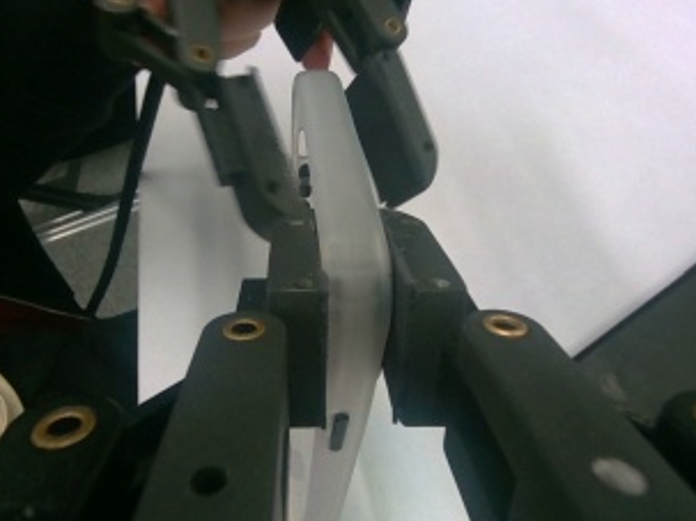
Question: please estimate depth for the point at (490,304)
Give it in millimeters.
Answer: 259 mm

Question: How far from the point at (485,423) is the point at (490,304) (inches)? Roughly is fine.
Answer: 8 in

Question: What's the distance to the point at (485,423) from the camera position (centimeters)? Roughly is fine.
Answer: 7 cm

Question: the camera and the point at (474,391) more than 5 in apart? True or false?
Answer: False

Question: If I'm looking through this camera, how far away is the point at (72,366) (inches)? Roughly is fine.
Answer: 13 in

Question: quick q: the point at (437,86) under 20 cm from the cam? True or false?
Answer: False

